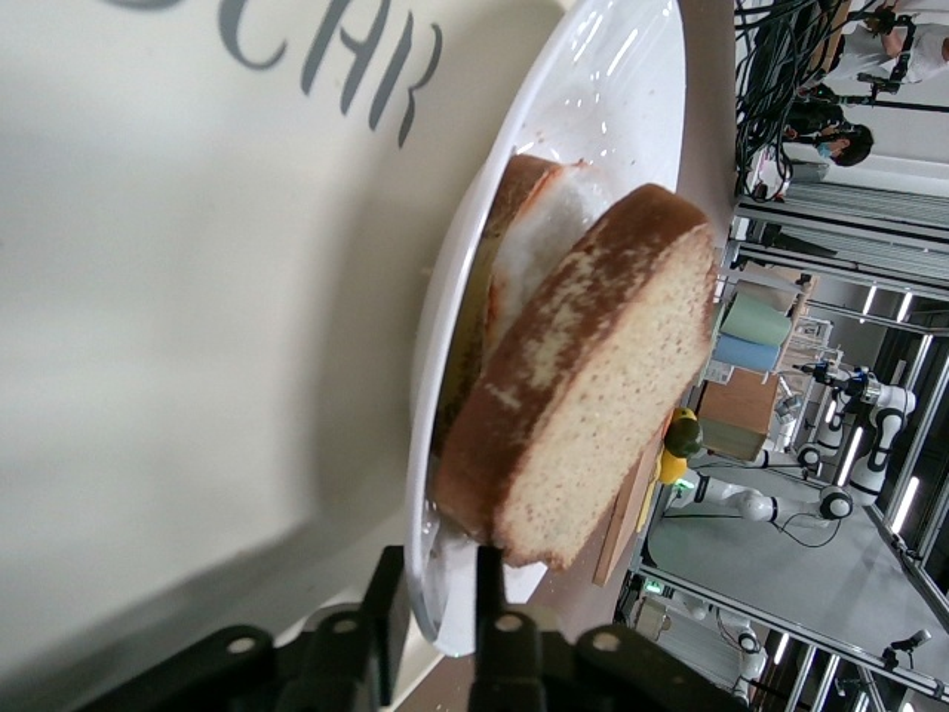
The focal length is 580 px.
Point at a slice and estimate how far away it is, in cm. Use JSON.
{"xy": [587, 374], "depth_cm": 13.3}
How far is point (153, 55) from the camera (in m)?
0.08
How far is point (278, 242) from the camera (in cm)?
11.3
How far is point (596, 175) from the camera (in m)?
0.21
